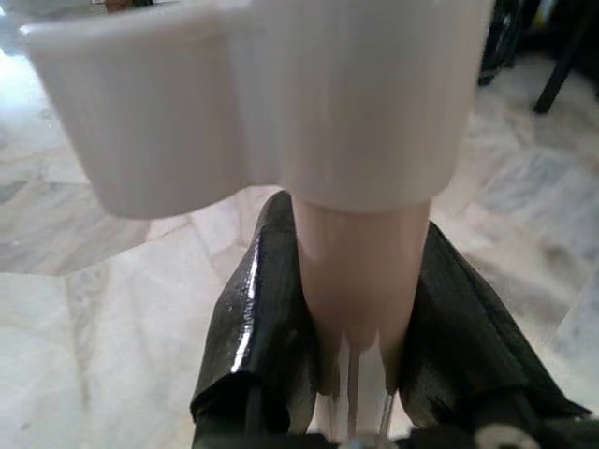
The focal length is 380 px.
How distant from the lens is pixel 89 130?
7.6 centimetres

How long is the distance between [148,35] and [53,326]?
0.900 m

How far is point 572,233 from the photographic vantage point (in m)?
0.908

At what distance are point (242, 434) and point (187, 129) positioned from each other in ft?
0.201

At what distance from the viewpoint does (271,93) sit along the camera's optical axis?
0.072m

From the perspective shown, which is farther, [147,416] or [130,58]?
[147,416]

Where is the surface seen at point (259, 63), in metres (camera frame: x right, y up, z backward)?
(-0.007, 0.029, -0.069)

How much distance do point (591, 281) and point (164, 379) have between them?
919 mm

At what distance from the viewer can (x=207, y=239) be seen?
2.993 feet

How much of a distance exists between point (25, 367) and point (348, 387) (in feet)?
2.919

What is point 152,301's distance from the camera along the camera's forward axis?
2.651ft

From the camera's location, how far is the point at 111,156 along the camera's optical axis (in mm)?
78

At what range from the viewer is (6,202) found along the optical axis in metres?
1.006

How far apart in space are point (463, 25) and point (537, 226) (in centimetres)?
102.4

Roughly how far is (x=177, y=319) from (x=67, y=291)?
0.877 feet

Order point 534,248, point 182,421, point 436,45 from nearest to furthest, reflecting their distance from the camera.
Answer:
1. point 436,45
2. point 182,421
3. point 534,248

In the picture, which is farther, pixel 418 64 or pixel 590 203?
pixel 590 203

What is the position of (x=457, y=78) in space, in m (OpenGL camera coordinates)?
(0.028, 0.025, -0.068)

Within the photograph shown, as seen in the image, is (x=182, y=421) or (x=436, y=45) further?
(x=182, y=421)

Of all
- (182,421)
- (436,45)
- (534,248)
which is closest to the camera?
(436,45)

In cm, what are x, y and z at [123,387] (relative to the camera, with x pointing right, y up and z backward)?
(-32.8, -31.3, -69.4)

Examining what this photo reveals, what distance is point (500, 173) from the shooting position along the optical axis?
1.053m

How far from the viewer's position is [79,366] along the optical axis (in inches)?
28.48
